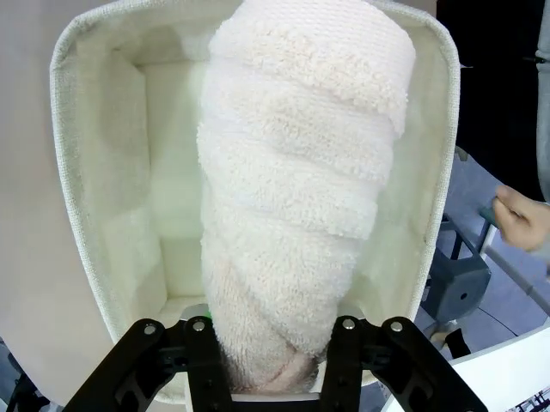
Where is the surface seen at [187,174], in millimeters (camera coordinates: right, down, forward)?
(-76, -32, 263)

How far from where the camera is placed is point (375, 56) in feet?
0.259

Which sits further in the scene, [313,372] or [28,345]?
[28,345]

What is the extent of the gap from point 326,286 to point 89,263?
140mm

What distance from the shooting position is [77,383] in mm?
376

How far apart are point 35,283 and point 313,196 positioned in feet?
1.238

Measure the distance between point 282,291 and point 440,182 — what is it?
0.134 metres

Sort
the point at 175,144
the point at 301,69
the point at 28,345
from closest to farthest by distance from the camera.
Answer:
the point at 301,69
the point at 175,144
the point at 28,345

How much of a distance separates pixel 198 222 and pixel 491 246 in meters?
1.660

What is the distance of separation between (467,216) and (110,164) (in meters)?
1.513

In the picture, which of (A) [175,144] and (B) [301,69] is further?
(A) [175,144]

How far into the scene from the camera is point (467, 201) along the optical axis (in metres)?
1.264

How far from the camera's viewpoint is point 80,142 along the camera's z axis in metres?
0.148

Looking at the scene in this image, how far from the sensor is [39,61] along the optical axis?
202mm

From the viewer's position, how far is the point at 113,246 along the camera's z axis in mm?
191

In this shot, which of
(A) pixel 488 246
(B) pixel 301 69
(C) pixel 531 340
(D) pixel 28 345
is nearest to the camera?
(B) pixel 301 69

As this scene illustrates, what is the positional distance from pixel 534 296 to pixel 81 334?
2.070m

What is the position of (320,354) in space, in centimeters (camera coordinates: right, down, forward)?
(1.5, 4.9, 9.9)

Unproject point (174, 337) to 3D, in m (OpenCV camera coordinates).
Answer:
(-0.036, 0.044, 0.100)

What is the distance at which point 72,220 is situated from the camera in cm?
14.6

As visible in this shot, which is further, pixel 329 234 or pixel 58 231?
pixel 58 231

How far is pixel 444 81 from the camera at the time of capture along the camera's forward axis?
15.1cm

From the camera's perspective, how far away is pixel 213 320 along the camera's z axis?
0.100 m
